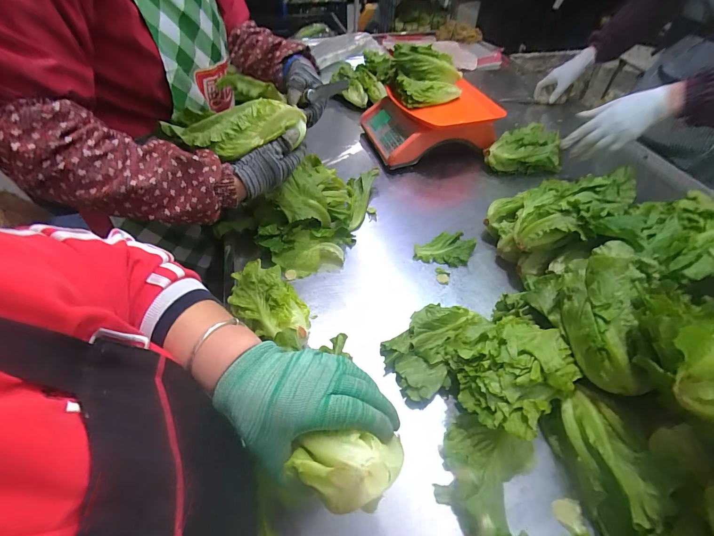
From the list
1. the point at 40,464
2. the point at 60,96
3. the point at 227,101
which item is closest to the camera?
the point at 40,464

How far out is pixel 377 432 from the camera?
0.785 feet

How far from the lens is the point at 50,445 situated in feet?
0.517

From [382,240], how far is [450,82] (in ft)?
1.540

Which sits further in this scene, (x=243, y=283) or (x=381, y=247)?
(x=381, y=247)

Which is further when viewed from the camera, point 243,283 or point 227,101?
point 227,101

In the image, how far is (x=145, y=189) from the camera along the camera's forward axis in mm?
408

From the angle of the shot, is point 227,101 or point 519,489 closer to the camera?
point 519,489

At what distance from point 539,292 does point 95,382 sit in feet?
1.711

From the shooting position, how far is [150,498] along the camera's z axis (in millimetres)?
179

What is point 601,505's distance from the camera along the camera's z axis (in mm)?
367

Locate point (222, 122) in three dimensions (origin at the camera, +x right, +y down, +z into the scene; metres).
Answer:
(-0.193, -0.207, 0.470)

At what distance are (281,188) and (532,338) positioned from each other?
47.1 cm

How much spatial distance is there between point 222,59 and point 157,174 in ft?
0.965

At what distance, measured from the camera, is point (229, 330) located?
29.1 cm

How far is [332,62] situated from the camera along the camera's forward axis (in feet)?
3.909

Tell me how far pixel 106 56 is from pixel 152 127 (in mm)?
108

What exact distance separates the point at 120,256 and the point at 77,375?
138mm

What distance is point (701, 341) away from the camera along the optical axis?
275 millimetres

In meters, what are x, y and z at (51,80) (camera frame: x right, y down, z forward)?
(-0.329, -0.202, 0.354)

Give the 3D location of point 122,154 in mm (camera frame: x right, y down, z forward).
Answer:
(-285, -138, 400)

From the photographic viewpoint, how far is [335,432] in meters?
0.238

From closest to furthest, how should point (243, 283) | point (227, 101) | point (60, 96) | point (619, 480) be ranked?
point (619, 480)
point (60, 96)
point (243, 283)
point (227, 101)
